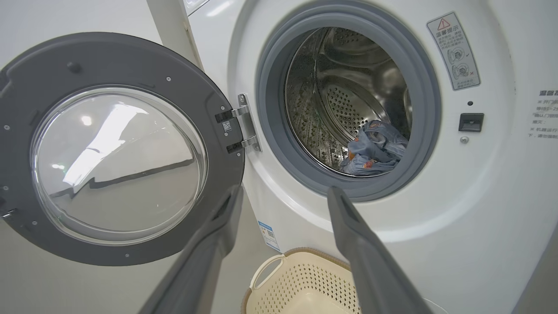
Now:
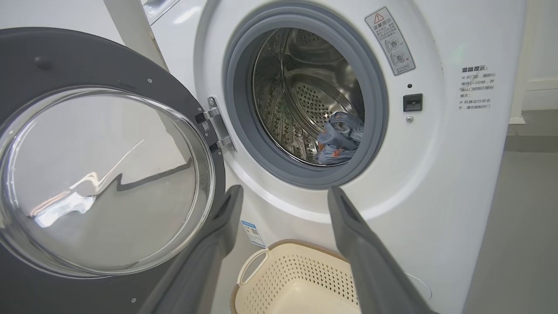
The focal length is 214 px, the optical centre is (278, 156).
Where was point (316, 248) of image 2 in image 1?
[335, 262]
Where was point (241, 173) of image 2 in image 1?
[265, 175]
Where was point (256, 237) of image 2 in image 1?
[272, 240]
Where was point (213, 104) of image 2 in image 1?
[243, 102]
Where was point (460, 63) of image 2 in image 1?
[538, 84]
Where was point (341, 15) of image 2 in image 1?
[399, 18]
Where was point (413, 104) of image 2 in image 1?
[471, 123]
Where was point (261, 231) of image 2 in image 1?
[278, 235]
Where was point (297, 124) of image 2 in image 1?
[324, 128]
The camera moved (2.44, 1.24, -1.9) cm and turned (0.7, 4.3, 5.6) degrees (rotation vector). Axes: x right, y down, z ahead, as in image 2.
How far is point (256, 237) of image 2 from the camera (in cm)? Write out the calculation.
Same point in image 1: (272, 240)
Lens distortion: small
With the camera's turn undone = (272, 240) rotated by (-0.7, -4.3, -5.6) degrees = (264, 244)
Shift in x = 264 - 256 = 8 px, too small to triangulate
Estimated depth ≈ 66.6 cm
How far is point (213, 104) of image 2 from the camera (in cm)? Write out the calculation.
Same point in image 1: (243, 102)
Lens distortion: small
With the camera's turn undone = (243, 102) rotated by (-0.7, -4.3, -5.6) degrees = (221, 108)
Shift in x = 221 - 213 = 8 px, too small to triangulate
Estimated depth ≈ 48.7 cm
